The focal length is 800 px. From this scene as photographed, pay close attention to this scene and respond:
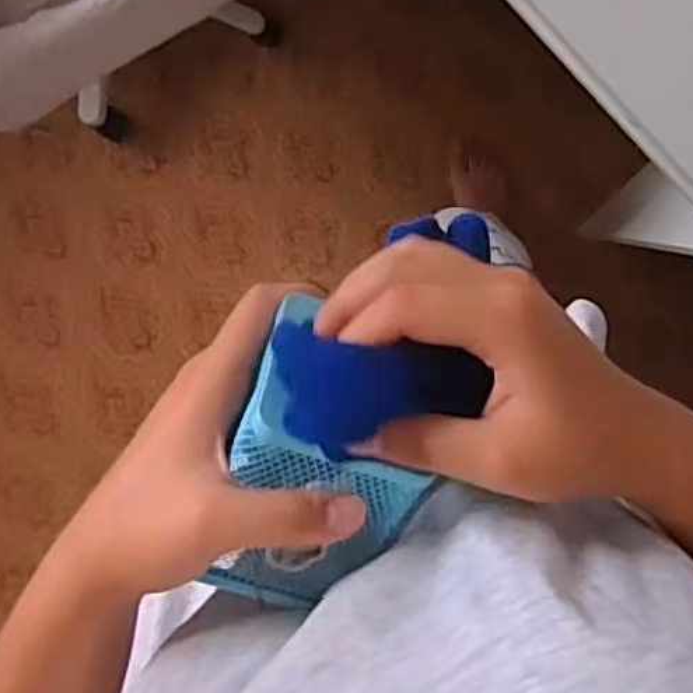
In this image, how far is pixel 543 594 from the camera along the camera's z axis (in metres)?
0.269

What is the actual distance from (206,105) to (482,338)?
1.157m

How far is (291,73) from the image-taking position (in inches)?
52.98

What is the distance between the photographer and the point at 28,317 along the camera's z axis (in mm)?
403

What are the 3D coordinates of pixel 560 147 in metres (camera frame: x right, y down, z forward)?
(0.352, -0.330, 1.261)

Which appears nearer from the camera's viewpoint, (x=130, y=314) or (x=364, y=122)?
(x=130, y=314)

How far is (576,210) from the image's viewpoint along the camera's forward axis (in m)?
1.347

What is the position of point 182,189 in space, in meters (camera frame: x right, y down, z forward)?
(-0.278, -0.277, 1.367)

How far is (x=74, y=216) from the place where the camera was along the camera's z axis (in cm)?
138.3

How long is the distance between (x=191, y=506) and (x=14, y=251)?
0.566ft

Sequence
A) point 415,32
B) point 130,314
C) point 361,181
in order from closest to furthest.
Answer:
point 130,314, point 415,32, point 361,181

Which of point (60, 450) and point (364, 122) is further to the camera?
point (364, 122)

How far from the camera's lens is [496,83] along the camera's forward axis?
1239 millimetres

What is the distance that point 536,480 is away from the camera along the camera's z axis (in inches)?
11.13

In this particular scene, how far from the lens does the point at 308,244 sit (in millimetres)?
395

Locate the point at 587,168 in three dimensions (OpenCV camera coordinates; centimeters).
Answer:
(40.0, -29.9, 127.9)

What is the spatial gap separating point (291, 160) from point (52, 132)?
0.397 meters

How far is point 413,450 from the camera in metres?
0.287

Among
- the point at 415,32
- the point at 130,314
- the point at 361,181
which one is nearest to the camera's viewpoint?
the point at 130,314

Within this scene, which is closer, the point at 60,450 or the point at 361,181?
the point at 60,450

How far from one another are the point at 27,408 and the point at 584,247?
3.493ft

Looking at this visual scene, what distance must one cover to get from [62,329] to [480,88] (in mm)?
1003

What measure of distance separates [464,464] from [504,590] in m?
0.040
